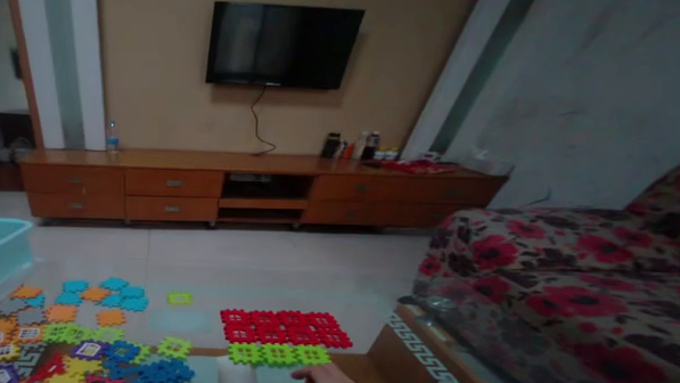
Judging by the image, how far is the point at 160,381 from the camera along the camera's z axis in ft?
1.29

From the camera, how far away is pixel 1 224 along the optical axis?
1.849 feet

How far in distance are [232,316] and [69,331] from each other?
303 mm

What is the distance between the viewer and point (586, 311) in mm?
1084

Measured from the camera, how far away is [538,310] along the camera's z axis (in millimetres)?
1113

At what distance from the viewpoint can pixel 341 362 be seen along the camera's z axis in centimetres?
99.9

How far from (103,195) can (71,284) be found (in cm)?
125.1

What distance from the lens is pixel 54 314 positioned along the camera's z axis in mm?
472

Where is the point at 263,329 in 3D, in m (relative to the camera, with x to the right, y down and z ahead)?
(-0.112, 0.317, 0.598)

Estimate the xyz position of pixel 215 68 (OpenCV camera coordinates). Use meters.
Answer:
(-1.380, -1.852, 4.345)

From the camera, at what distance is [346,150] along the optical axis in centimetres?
257.9

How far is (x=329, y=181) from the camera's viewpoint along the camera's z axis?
2.13 m

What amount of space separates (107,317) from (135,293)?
9.8 centimetres

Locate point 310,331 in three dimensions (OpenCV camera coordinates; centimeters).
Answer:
(-3.3, 32.6, 63.0)

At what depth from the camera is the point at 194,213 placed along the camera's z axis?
185.0 centimetres

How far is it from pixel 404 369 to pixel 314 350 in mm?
497
